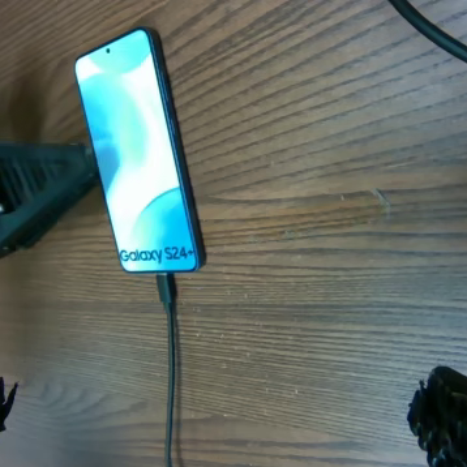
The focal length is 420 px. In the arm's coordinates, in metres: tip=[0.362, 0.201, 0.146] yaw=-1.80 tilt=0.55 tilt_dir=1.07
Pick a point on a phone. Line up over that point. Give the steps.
Phone: pixel (121, 71)
Going straight down, the gripper lands at: (373, 228)
Error right in the picture ≈ -0.165 m
Error up in the picture ≈ 0.083 m
Picture right, in the arm's axes = (cos(yaw), sin(yaw)) = (cos(-1.80), sin(-1.80)) = (-0.227, -0.974)
Picture up, in the arm's axes = (-sin(yaw), cos(yaw)) = (0.974, -0.227)
Move = error right × picture right + error up × picture up = -0.165 × (-0.227, -0.974) + 0.083 × (0.974, -0.227) = (0.118, 0.142) m
New position = tip + move = (0.362, 0.201) + (0.118, 0.142) = (0.480, 0.343) m
Length of the move = √(0.118² + 0.142²) = 0.185 m
Lined up before the move (within 0.02 m)? 0.185 ≥ 0.02, so no
